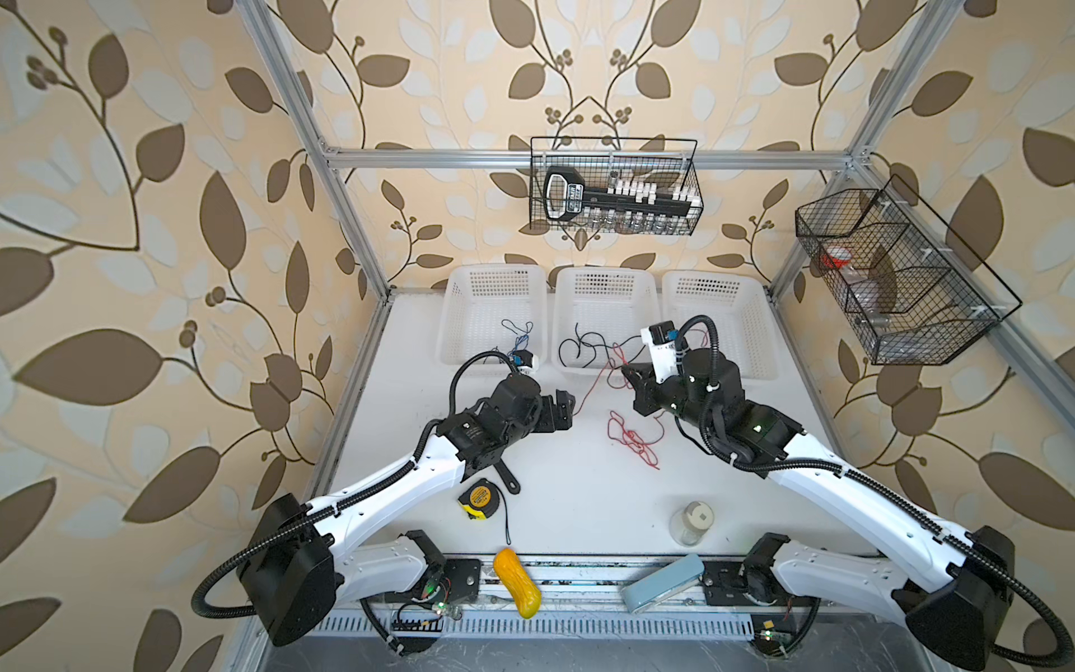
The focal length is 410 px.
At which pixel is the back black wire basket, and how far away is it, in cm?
(579, 185), 83.3 cm
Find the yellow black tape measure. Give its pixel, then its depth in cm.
(479, 501), 81.8 cm
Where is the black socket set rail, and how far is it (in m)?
(566, 192), 0.848 m
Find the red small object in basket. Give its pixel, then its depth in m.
(838, 262), 0.822 m
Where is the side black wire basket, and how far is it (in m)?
(916, 293), 0.733 m
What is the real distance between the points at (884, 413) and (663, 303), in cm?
51.6
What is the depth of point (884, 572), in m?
0.501
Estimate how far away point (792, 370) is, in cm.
105.3
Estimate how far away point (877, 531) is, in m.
0.436
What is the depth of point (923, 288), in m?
0.721
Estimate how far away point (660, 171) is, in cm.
93.7
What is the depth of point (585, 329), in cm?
113.9
